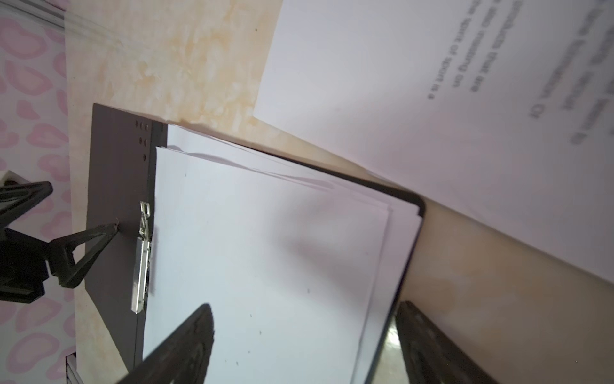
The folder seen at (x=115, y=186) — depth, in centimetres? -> The folder seen at (x=115, y=186) appears at a camera distance of 28.8cm.
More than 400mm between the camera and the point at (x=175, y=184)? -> no
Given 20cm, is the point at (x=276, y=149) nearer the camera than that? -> yes
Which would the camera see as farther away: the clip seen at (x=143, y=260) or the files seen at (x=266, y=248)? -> Between the clip seen at (x=143, y=260) and the files seen at (x=266, y=248), the one lying at greater depth is the clip.
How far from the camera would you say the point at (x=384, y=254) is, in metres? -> Looking through the camera, the point at (x=384, y=254) is about 0.100m away.
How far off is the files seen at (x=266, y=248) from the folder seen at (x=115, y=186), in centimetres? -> The direct distance between the folder seen at (x=115, y=186) and the files seen at (x=266, y=248) works out to 27.9cm.
